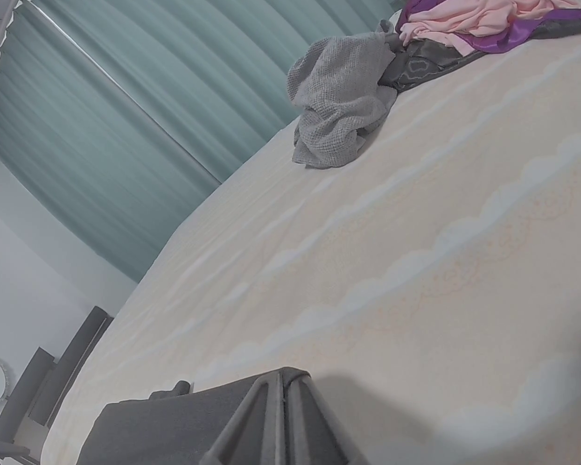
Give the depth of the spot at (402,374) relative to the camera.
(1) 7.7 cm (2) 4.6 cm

(1)

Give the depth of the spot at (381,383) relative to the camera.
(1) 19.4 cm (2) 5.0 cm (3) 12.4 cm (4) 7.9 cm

(4)

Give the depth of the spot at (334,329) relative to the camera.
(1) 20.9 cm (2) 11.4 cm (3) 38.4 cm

(2)

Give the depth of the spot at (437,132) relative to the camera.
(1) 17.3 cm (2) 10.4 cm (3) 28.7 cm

(1)

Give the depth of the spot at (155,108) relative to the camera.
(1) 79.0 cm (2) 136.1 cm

(2)

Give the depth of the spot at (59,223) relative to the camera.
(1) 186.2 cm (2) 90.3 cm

(1)

